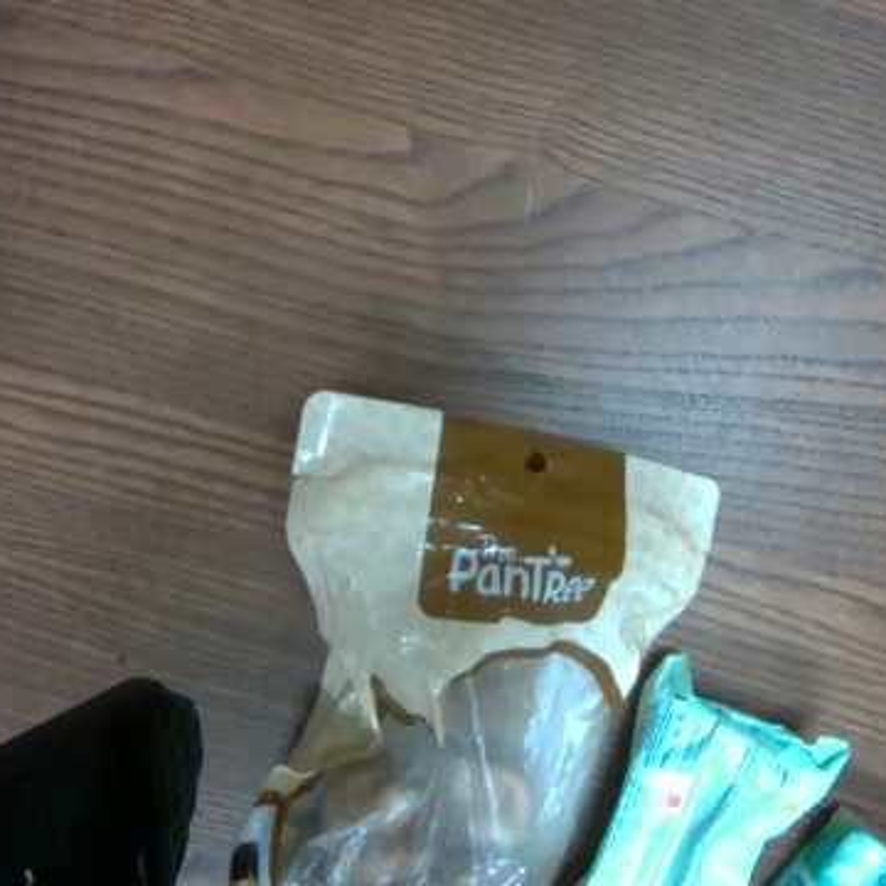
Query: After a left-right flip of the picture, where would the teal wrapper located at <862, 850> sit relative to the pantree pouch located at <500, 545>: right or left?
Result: left
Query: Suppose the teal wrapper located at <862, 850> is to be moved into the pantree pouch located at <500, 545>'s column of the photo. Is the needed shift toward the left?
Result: yes
